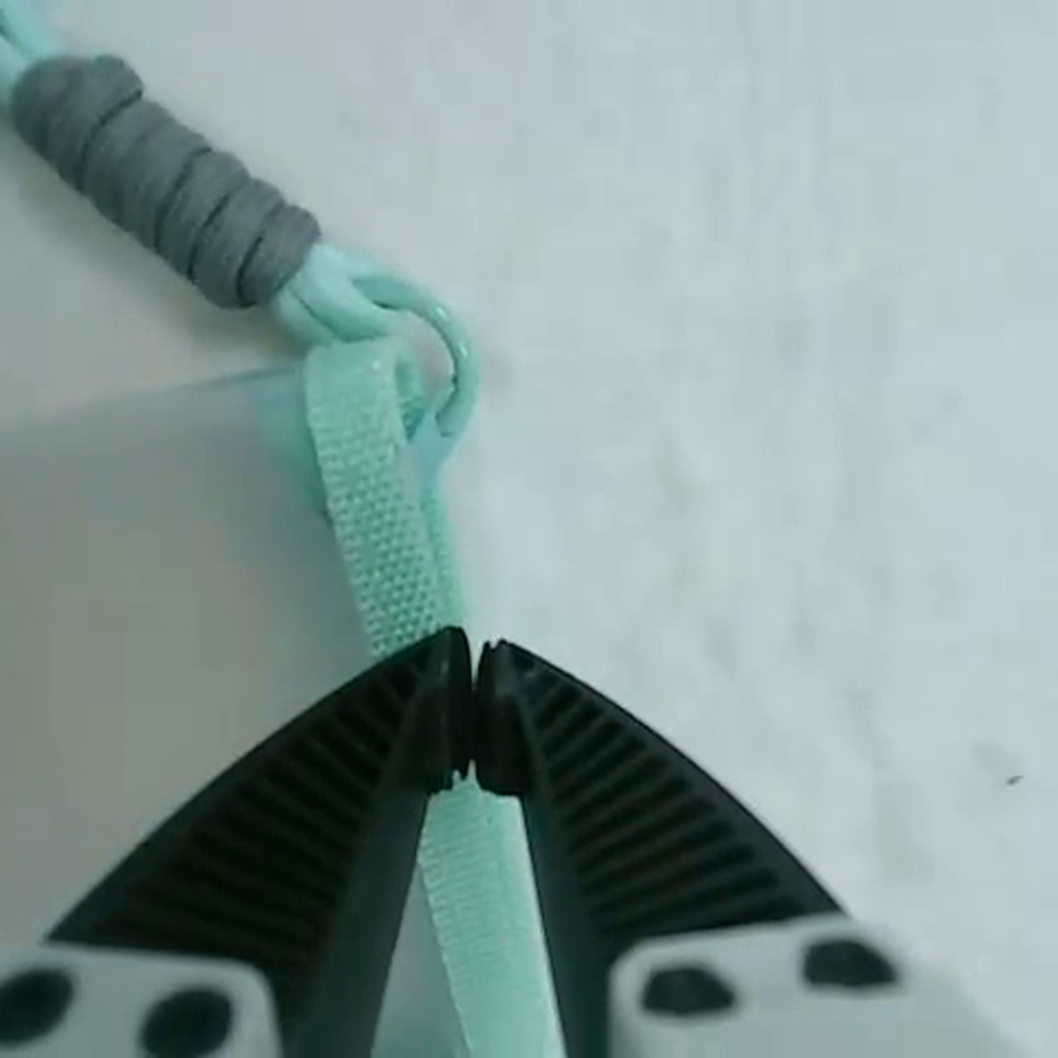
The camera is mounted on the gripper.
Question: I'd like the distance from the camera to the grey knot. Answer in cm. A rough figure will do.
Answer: ~13 centimetres

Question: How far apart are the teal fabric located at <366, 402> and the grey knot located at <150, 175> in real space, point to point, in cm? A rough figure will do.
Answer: ~4 centimetres

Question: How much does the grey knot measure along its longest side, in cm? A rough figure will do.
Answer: ~4 centimetres

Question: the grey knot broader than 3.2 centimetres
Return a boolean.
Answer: false

